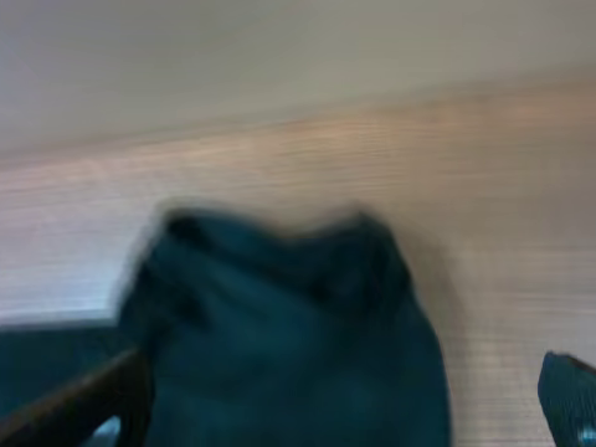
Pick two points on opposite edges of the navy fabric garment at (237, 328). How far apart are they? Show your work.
Real size ≈ 16.8 cm
Edges: (117, 328), (431, 329)
Size in the image = sqrt((431 - 117)^2 + (329 - 328)^2) = 314 px
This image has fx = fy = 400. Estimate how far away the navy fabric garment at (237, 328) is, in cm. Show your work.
Distance from the camera = focal length * real size / size in the image = 400 * 16.8 / 314 = 21.4 cm
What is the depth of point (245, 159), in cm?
23.4
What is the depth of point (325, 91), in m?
0.22
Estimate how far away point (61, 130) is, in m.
0.24
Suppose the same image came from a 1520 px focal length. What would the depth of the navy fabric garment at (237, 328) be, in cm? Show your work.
Distance from the camera = focal length * real size / size in the image = 1520 * 16.8 / 314 = 81.3 cm
